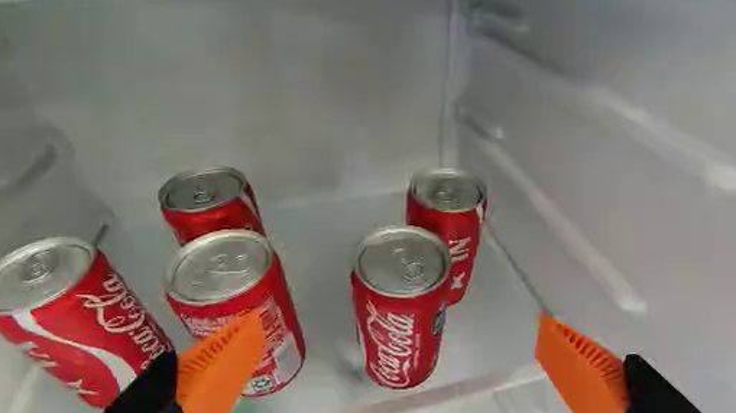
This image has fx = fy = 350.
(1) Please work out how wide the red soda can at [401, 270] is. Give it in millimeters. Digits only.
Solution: 49
